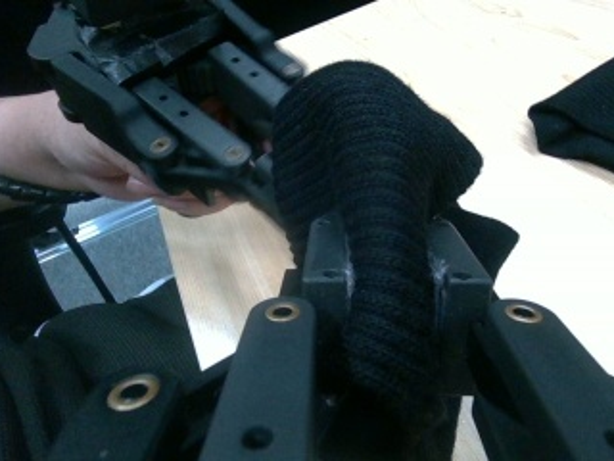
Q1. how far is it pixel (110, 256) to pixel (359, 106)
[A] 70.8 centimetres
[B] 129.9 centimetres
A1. [B]

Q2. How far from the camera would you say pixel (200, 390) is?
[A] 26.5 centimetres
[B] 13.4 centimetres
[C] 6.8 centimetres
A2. [C]

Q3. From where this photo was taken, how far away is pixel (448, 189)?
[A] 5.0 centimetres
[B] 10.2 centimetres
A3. [B]

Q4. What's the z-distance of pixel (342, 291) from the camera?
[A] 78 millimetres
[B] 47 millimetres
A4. [A]

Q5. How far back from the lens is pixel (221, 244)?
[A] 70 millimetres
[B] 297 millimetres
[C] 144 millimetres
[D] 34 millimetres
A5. [B]

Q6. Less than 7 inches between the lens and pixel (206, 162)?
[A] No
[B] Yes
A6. [B]

